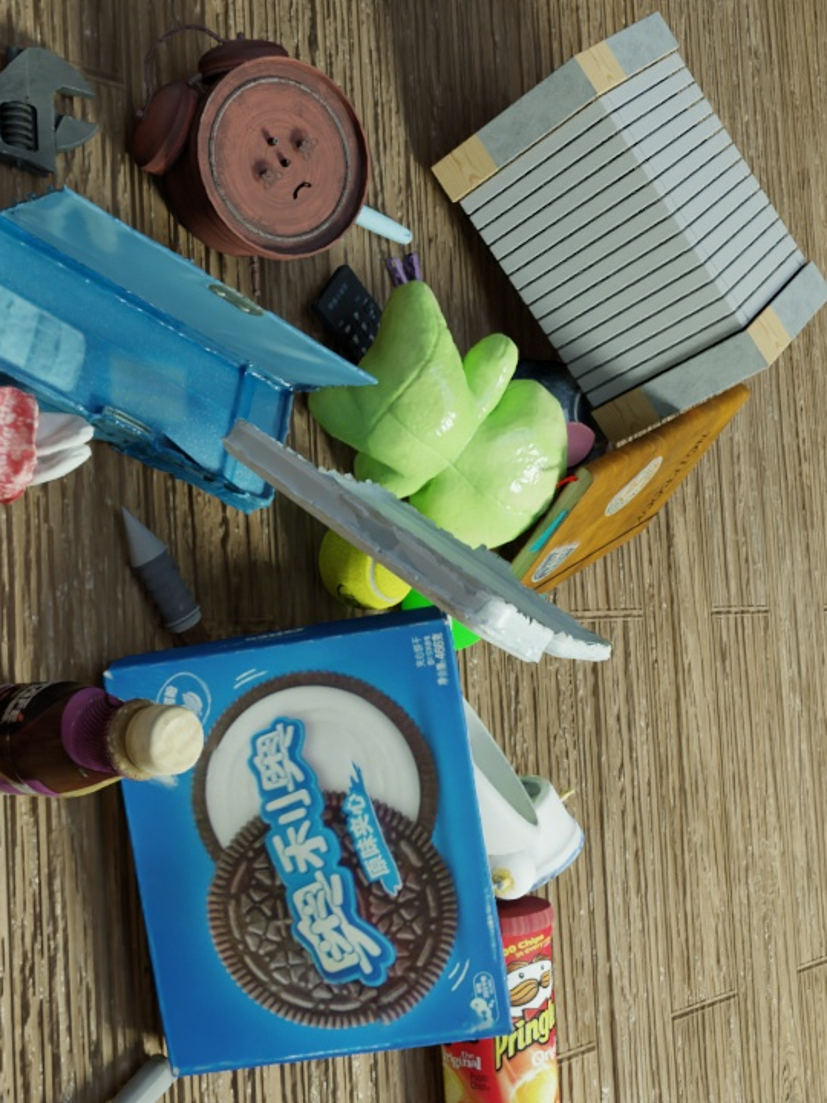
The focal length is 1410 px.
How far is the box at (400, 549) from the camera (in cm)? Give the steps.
Edges: (242, 421), (579, 660)
True size ≈ 23.6 cm
Size in the image = √((579 − 242)² + (660 − 421)²) = 413 px
Distance = focal length × true size ÷ size in the image = 1410 × 23.6 ÷ 413 = 80.6 cm
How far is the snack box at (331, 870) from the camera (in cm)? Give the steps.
Edges: (274, 632), (340, 1055)
True size ≈ 24.1 cm
Size in the image = √((340 − 274)² + (1055 − 632)²) = 428 px
Distance = focal length × true size ÷ size in the image = 1410 × 24.1 ÷ 428 = 79.4 cm
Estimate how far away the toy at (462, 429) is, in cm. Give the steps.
Edges: (364, 354), (550, 500)
True size ≈ 15.7 cm
Size in the image = √((550 − 364)² + (500 − 354)²) = 236 px
Distance = focal length × true size ÷ size in the image = 1410 × 15.7 ÷ 236 = 93.8 cm
